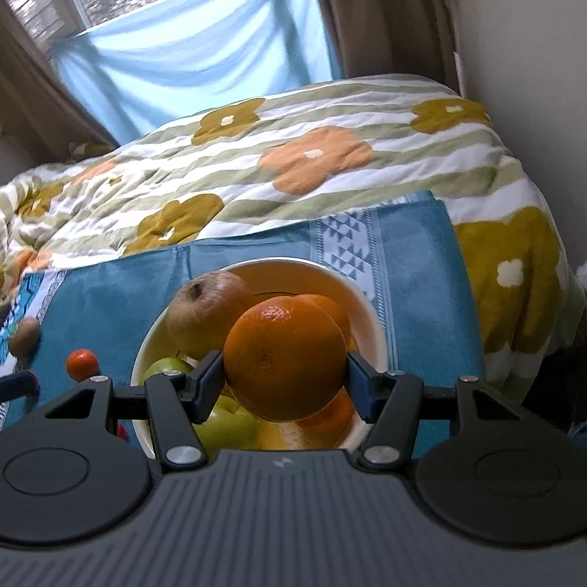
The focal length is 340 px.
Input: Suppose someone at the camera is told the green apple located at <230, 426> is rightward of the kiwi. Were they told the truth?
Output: yes
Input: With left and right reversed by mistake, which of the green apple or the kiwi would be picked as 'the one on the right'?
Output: the kiwi
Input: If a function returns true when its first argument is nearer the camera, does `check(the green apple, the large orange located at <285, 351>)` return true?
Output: no
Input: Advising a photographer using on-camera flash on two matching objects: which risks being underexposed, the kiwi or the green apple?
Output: the kiwi
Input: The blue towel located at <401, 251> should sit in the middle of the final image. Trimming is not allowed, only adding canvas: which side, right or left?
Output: right
